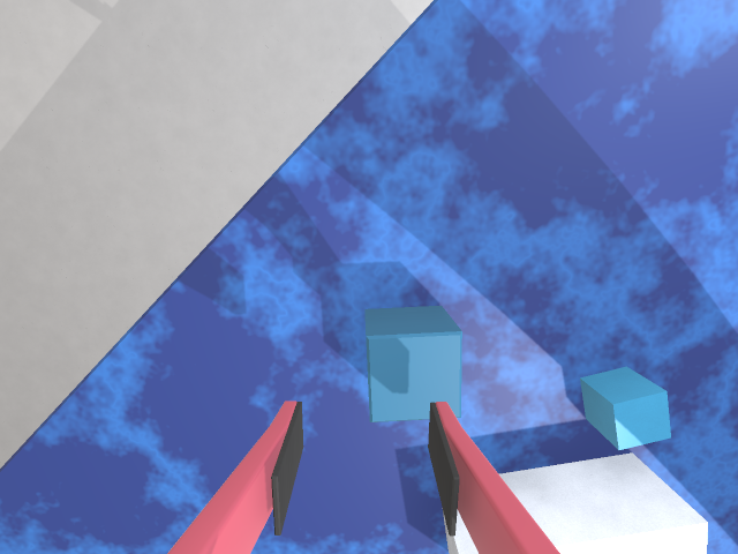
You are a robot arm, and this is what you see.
Compute the norm of the vector from pixel (132, 12) to the block near (412, 362). (in metres) 1.28 m
Of the two, pixel (608, 297) and the block near (412, 362), which one is farther back? pixel (608, 297)
Which is at less depth: pixel (133, 66) or pixel (513, 135)? pixel (513, 135)
Estimate the camera's range to pixel (132, 12). (in metres) 0.96 m
What distance separates pixel (213, 424) from the camera, in metres? 0.23 m
